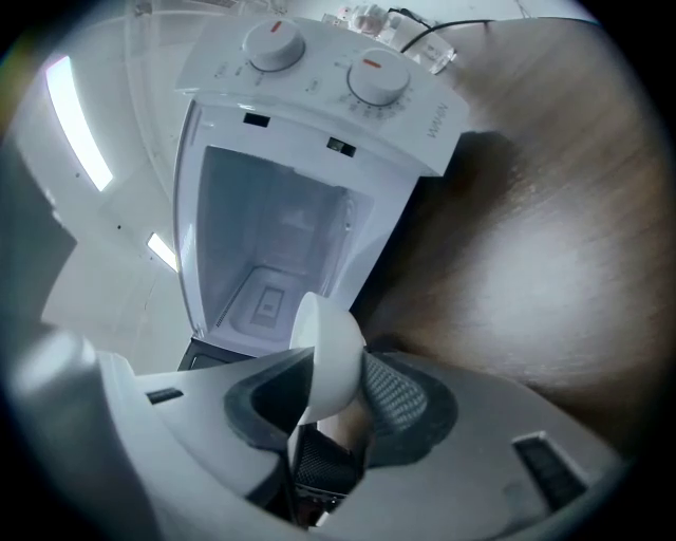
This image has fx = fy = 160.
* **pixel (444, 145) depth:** 9.4 cm
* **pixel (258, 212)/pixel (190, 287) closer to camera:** pixel (190, 287)
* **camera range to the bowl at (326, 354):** 9.6 cm
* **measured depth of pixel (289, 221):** 39.8 cm
